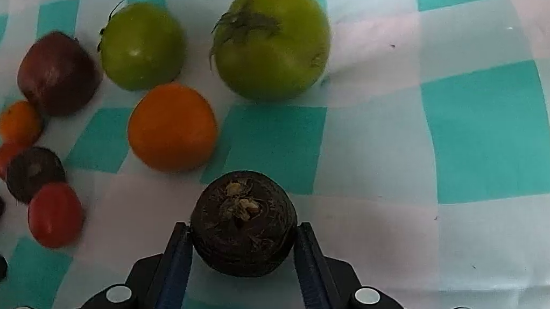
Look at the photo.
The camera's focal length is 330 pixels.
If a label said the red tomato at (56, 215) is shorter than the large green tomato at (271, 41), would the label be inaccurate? no
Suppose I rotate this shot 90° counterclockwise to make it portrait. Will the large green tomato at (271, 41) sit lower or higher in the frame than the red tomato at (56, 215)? higher
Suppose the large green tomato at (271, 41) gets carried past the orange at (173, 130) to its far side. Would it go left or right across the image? left
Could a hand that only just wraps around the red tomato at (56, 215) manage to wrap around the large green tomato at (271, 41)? no
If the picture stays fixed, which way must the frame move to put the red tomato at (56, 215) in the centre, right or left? left
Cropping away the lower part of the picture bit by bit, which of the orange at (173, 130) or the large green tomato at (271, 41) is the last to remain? the large green tomato
